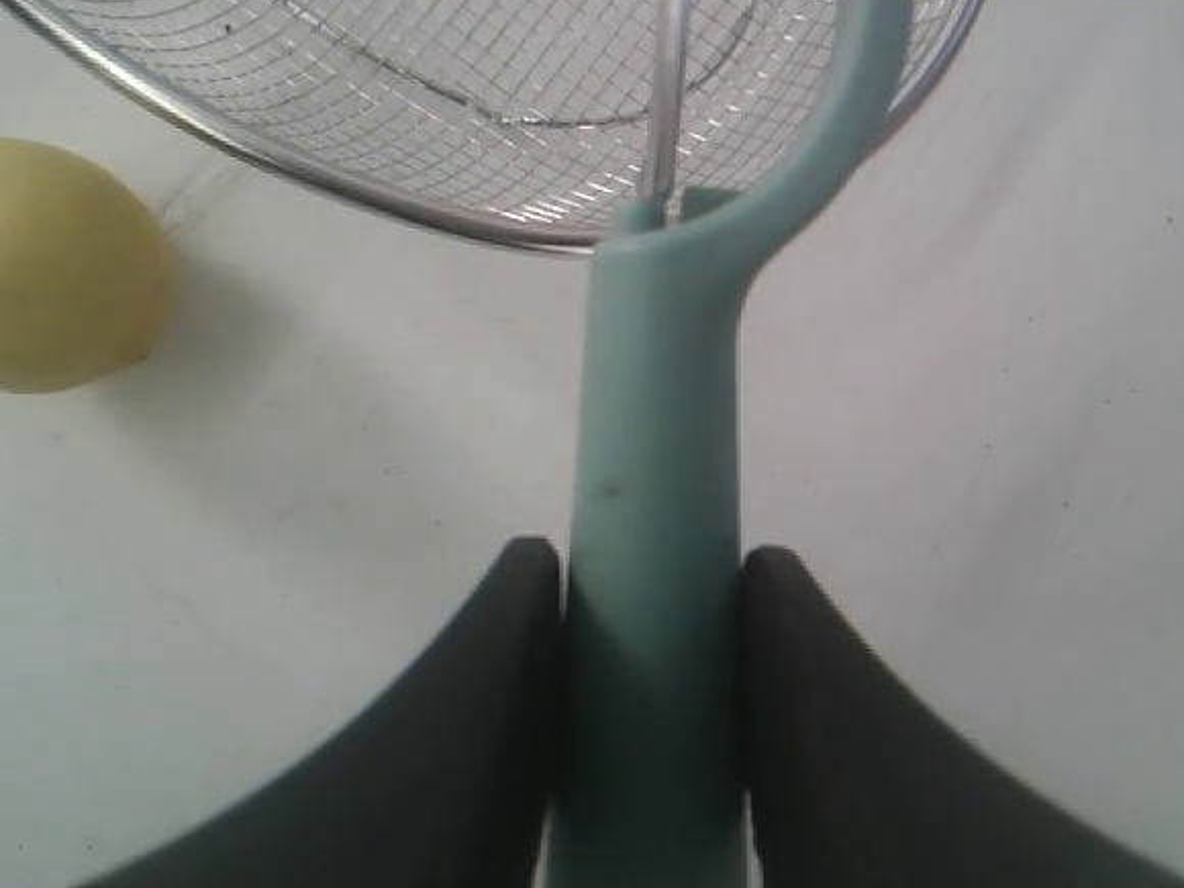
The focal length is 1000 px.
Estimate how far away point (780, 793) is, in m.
0.089
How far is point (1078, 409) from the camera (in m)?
0.282
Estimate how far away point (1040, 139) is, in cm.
28.8
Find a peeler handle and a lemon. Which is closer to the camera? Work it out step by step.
Peeler handle: at (660, 521), depth ≈ 10.9 cm
Lemon: at (72, 266), depth ≈ 21.9 cm
Depths: 10.9 < 21.9
Closer to the camera: peeler handle
